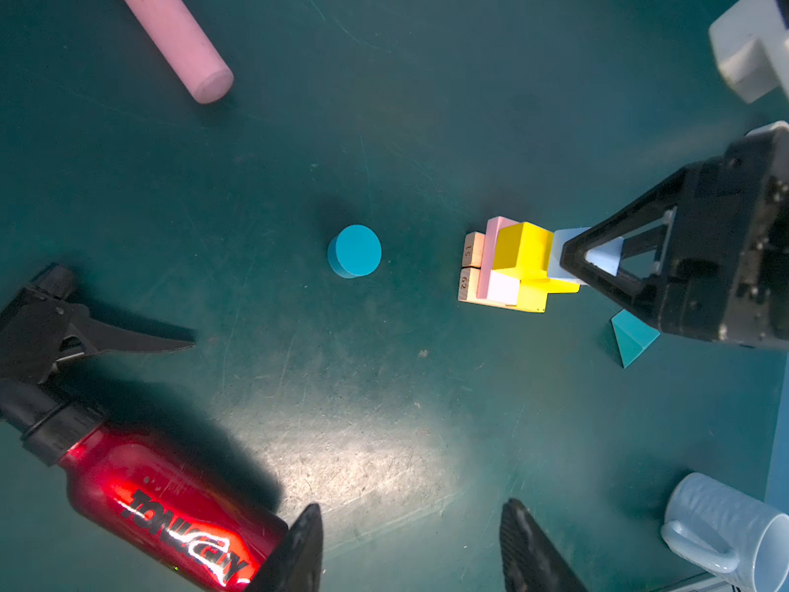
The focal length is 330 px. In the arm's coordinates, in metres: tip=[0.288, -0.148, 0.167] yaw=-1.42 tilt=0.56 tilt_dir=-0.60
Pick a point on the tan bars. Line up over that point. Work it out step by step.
Tan bars: at (472, 250)
Where the gripper would land: (319, 391)
Offset right in the image ~ 0.118 m
Offset up in the image ~ 0.097 m
Image right, in the arm's axes = (cos(yaw), sin(yaw)) = (cos(-1.42), sin(-1.42)) = (0.150, -0.989)
Image up, in the arm's axes = (-sin(yaw), cos(yaw)) = (0.989, 0.150)
Move = offset right * image right + offset up * image up = 0.118 * (0.150, -0.989) + 0.097 * (0.989, 0.150) = (0.114, -0.102) m
New position = tip + move = (0.288, -0.148) + (0.114, -0.102) = (0.402, -0.250) m
Length of the move = sqrt(0.114**2 + (-0.102)**2) = 0.153 m
Lined up to begin with (within 0.02 m)? 0.153 >= 0.02, so no
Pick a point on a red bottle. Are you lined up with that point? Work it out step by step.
Red bottle: at (160, 493)
Where the gripper would land: (319, 391)
Offset right in the image ~ -0.086 m
Offset up in the image ~ -0.031 m
Image right, in the arm's axes = (cos(yaw), sin(yaw)) = (cos(-1.42), sin(-1.42)) = (0.150, -0.989)
Image up, in the arm's axes = (-sin(yaw), cos(yaw)) = (0.989, 0.150)
Move = offset right * image right + offset up * image up = -0.086 * (0.150, -0.989) + (-0.031) * (0.989, 0.150) = (-0.044, 0.080) m
New position = tip + move = (0.288, -0.148) + (-0.044, 0.080) = (0.244, -0.068) m
Length of the move = sqrt((-0.044)**2 + 0.080**2) = 0.091 m
Lined up (within 0.02 m)? 0.091 >= 0.02, so no
